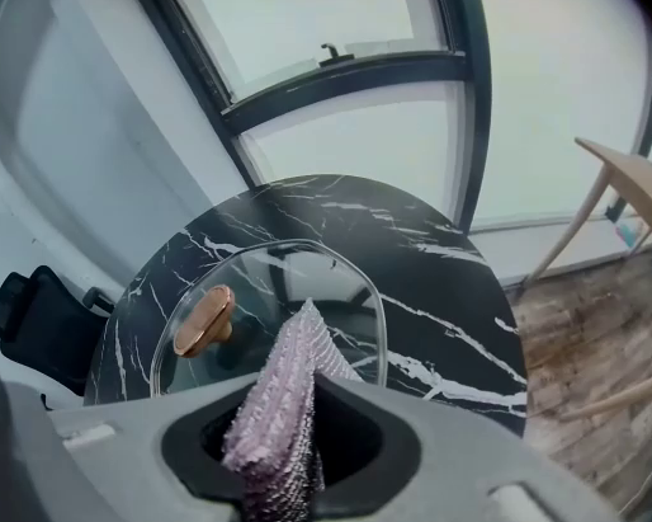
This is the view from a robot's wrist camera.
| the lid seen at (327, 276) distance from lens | 22.5 cm |
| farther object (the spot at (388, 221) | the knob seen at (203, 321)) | the spot at (388, 221) |
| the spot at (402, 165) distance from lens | 78.1 cm |
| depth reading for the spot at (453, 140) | 67.4 cm |
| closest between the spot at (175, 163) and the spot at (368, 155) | the spot at (175, 163) |
